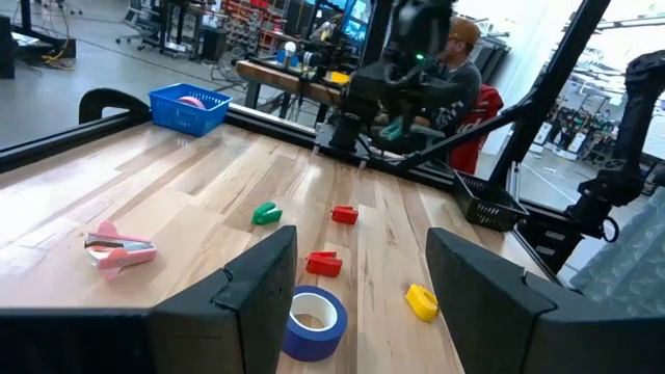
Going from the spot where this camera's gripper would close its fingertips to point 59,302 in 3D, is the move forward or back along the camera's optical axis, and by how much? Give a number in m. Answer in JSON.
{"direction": "forward", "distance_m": 0.150}

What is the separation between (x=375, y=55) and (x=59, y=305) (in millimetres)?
674

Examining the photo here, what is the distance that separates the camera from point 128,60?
12.775 ft

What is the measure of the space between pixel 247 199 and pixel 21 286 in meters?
0.27

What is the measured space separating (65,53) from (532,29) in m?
4.99

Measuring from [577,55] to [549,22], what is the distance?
3795 mm

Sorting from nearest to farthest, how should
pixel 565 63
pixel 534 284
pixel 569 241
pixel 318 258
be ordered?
pixel 534 284 → pixel 318 258 → pixel 565 63 → pixel 569 241

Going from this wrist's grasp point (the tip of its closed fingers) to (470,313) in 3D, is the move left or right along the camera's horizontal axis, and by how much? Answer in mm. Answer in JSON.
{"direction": "right", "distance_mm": 23}

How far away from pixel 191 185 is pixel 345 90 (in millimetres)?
395

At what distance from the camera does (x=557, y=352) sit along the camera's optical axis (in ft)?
0.18

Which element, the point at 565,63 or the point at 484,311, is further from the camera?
the point at 565,63

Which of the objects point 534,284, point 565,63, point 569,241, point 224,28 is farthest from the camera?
point 224,28

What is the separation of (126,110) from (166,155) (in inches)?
6.73

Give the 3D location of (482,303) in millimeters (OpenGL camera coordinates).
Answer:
(33, -26, -76)

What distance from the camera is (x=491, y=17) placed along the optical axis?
401.7 cm

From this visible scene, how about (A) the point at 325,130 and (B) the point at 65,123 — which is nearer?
(A) the point at 325,130

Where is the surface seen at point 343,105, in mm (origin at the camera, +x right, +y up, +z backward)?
(18, 185, -733)

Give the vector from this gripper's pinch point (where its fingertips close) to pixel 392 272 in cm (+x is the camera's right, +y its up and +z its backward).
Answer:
(6.4, -8.8, -32.6)

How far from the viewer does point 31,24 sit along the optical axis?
10.697 feet

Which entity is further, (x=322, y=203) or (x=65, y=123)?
(x=65, y=123)

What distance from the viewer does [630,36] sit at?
11.289 feet

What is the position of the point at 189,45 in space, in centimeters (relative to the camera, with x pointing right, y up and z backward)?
(-185.1, 184.8, -425.0)

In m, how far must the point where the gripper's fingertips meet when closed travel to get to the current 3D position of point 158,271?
0.28

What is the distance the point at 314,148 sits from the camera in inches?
31.70

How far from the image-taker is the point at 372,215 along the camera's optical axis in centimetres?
57.7

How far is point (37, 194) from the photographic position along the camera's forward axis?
0.37 metres

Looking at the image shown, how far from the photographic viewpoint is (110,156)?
1.617 ft
